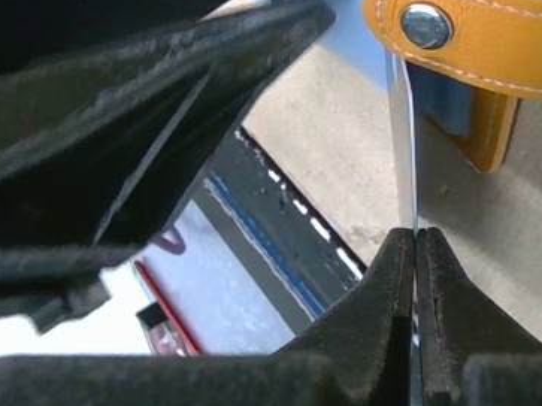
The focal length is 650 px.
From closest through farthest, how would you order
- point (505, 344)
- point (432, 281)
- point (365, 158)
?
1. point (505, 344)
2. point (432, 281)
3. point (365, 158)

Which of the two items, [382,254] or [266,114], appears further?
[266,114]

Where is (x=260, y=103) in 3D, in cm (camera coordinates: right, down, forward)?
(-0.3, -4.1, 27.5)

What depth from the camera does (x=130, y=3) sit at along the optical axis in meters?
0.156

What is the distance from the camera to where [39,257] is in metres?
0.150

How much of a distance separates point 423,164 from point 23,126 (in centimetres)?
10.6

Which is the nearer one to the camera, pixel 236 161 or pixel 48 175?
pixel 48 175

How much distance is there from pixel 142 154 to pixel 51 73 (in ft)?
0.103

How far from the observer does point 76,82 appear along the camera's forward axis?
0.130 metres

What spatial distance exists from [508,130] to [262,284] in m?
0.254

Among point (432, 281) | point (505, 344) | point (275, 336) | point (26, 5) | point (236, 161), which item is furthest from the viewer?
point (275, 336)

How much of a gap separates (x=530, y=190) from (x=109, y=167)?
0.317ft

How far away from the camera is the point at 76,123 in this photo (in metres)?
0.130

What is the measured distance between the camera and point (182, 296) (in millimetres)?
647

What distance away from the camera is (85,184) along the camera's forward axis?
6.05 inches

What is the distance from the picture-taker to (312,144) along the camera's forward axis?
0.249 m

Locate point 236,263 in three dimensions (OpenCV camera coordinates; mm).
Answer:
(-18, 36, 412)

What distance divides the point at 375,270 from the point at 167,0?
0.087 metres

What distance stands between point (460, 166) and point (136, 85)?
84 mm

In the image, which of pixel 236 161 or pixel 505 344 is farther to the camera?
pixel 236 161

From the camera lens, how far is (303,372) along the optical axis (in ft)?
0.115

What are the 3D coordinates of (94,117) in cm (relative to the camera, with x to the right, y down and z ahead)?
(-3.3, -1.7, 13.4)

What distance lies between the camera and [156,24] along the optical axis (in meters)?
0.165
